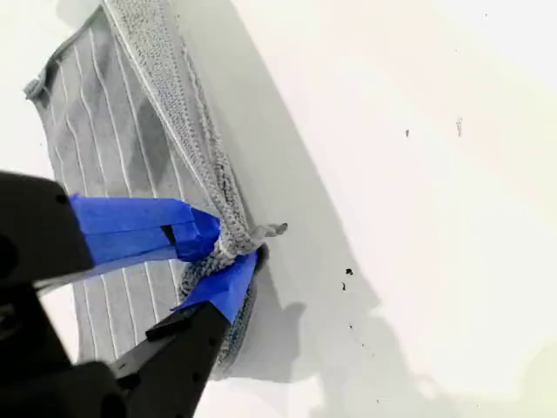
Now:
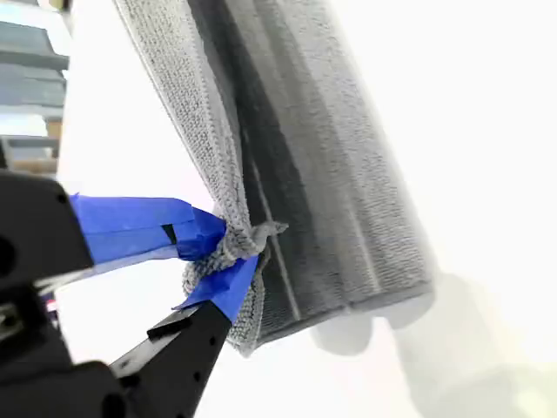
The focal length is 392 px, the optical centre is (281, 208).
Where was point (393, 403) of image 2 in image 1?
out of view
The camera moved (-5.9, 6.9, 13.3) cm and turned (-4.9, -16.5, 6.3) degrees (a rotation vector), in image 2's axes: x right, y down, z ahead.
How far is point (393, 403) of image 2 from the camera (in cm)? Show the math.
Same point in image 1: out of view, so can't triangulate
Estimated depth ~ 18.6 cm
